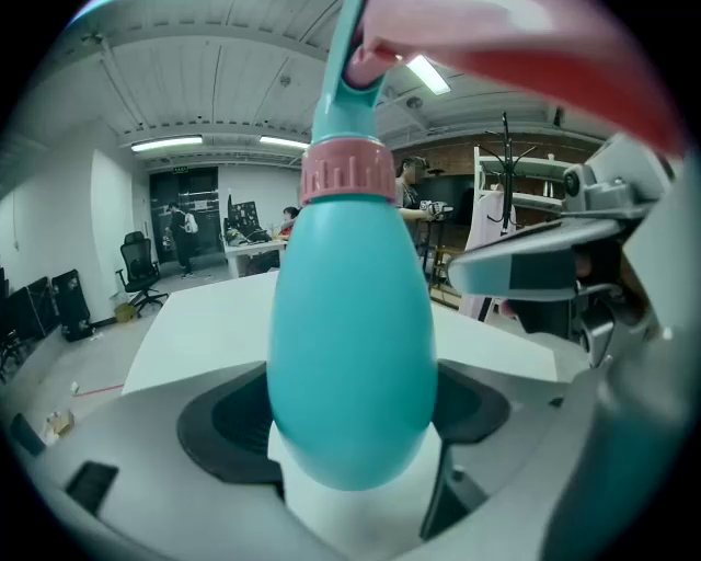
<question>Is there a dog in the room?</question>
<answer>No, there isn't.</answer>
<question>distance camera the spray bottle at (352, 328)
Measure in cm. Roughly is fine.</question>
<answer>6 cm.</answer>
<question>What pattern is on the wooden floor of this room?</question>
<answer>The floor isn't wooden; it is a plain grey floor.</answer>
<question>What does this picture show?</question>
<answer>A wide-angle view from a gripper shows a teal bottle with a pink collar close up, with a white table and an office-like room with a few people behind it.</answer>
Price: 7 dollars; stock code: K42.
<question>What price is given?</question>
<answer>The price given is 7 dollars.</answer>
